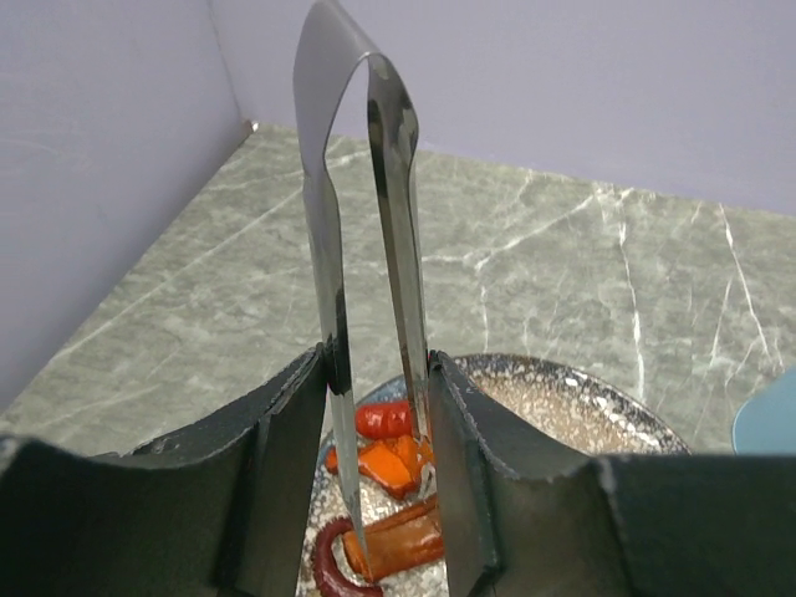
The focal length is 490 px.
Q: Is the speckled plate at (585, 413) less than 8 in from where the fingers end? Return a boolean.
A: false
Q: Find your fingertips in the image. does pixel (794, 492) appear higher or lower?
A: In the image, pixel (794, 492) appears lower than the fingertips.
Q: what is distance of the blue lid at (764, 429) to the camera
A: Maybe 12.3 in.
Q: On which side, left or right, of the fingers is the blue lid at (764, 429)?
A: Right!
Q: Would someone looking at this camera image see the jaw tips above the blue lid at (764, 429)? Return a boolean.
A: True.
